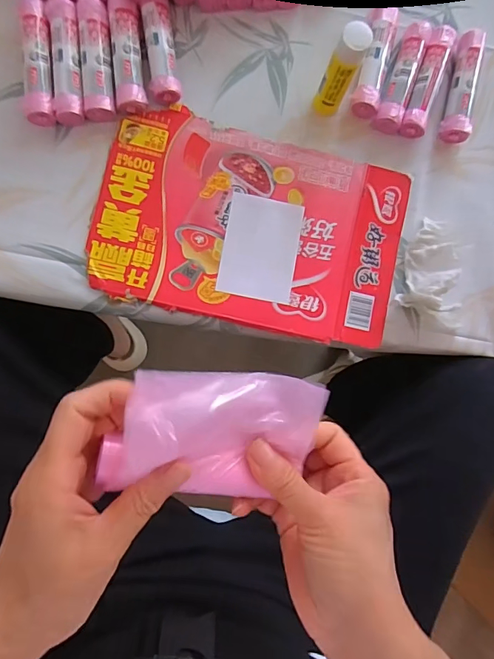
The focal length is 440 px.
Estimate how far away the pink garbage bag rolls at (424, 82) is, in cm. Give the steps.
Edge pixels: (447, 25), (409, 137)
Actual size ≈ 13.1 cm
Size in pixels = √((447 − 409)² + (137 − 25)²) = 118 px
Depth = focal length × actual size ÷ size in pixels = 440 × 13.1 ÷ 118 = 48.8 cm
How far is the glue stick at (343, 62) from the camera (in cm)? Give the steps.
Edge pixels: (364, 21), (321, 115)
Actual size ≈ 10.2 cm
Size in pixels = √((364 − 321)² + (115 − 21)²) = 103 px
Depth = focal length × actual size ÷ size in pixels = 440 × 10.2 ÷ 103 = 43.6 cm
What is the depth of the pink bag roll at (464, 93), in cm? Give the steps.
Edge pixels: (471, 29), (453, 144)
Actual size ≈ 12.9 cm
Size in pixels = √((471 − 453)² + (144 − 29)²) = 116 px
Depth = focal length × actual size ÷ size in pixels = 440 × 12.9 ÷ 116 = 48.9 cm
